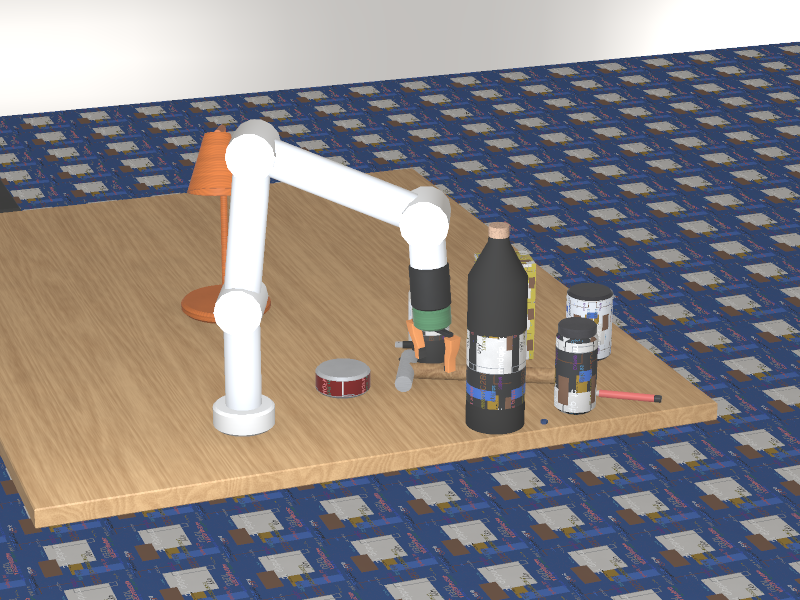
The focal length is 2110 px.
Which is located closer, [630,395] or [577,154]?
[630,395]

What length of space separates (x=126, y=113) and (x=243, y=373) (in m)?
4.585

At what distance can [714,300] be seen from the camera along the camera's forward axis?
5.796 meters

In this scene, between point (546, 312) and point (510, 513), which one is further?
point (510, 513)

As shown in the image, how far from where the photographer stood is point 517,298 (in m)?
3.046

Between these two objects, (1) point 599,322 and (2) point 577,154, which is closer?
(1) point 599,322

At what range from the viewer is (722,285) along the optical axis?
590.7cm

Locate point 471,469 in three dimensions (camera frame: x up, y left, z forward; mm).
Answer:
(-384, -162, 4779)

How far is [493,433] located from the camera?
122.50 inches

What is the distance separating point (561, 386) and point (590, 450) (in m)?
1.734

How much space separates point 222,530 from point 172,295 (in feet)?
3.205

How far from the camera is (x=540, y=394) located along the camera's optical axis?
10.671 feet

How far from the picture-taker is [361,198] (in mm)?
2977

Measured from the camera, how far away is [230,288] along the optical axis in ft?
9.977

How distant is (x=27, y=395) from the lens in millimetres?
3241

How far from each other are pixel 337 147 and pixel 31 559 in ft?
9.944

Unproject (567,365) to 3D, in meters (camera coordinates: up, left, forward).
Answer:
(-0.098, -0.250, 3.150)
